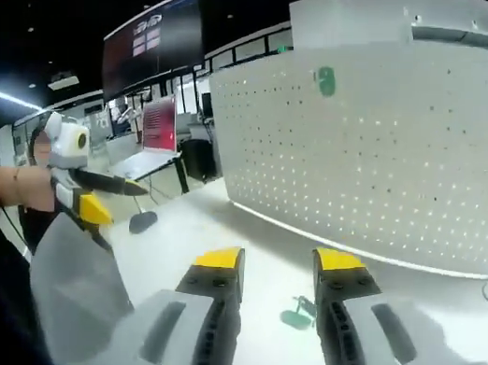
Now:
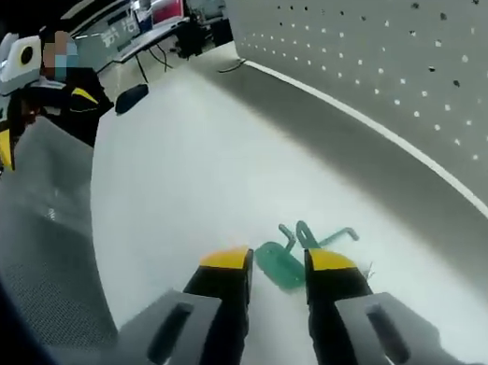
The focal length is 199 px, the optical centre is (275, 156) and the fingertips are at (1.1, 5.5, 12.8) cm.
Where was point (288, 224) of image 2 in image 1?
[296, 296]
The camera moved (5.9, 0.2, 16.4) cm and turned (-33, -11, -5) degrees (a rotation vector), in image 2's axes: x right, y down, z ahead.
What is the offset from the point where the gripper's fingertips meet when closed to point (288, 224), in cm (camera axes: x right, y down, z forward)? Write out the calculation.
Match in image 1: (296, 296)
Lens distortion: too large to triangulate
Depth by eye: about 16.1 cm
Right of the camera: about 1.0 cm
Down from the camera: about 5.8 cm
Offset = (right, down, depth) - fingertips = (1.0, 5.8, 16.1) - (1.1, 5.5, 12.8) = (-0.1, 0.3, 3.3) cm
Between the fingers? no
